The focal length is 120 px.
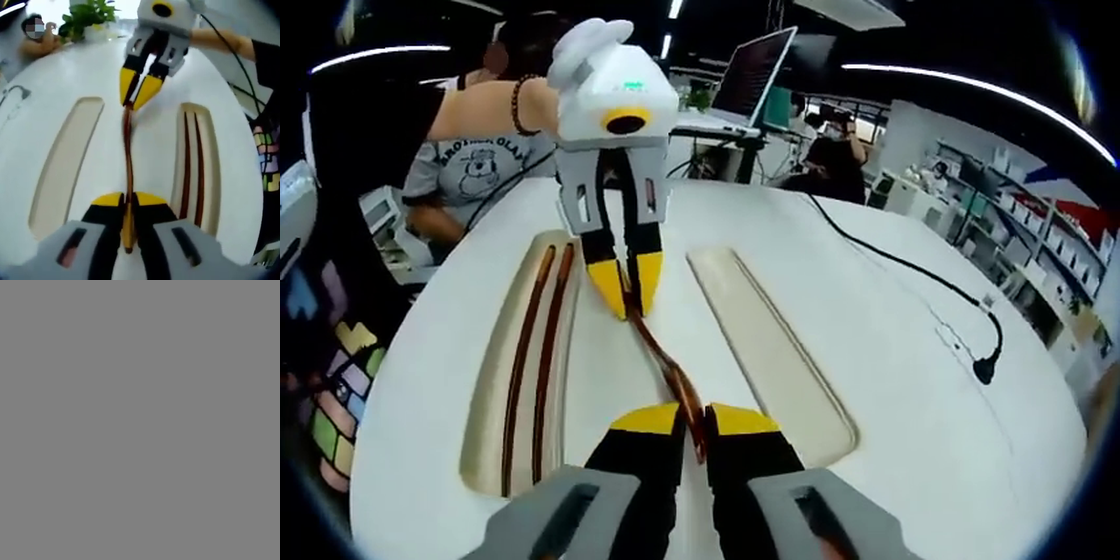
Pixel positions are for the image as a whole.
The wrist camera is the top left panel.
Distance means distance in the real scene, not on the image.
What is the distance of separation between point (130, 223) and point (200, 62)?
54.0cm

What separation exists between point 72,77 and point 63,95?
0.276ft

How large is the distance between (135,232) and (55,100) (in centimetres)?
27.6

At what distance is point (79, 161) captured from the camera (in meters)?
0.14

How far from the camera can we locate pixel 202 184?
12.4cm

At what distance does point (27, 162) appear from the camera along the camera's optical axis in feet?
0.42

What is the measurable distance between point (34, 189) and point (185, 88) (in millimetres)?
325

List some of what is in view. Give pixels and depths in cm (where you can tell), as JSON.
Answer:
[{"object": "cutlery case", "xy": [67, 163], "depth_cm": 13.5}, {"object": "green plant", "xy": [88, 17]}, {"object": "long brown utensil", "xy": [128, 152], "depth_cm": 14.2}]

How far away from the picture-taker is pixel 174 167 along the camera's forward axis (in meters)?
0.14

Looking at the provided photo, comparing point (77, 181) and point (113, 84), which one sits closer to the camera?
point (77, 181)

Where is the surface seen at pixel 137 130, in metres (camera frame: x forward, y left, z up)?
(0.167, 0.004, 0.012)

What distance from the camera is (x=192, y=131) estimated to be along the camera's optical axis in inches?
6.63

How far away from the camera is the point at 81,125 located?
0.17 metres

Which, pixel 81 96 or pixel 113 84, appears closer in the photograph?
pixel 81 96

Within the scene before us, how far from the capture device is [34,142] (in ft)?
0.49

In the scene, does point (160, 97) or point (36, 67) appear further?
point (36, 67)

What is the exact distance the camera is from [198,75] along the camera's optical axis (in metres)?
0.28

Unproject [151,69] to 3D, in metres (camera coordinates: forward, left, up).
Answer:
(0.130, -0.015, 0.086)
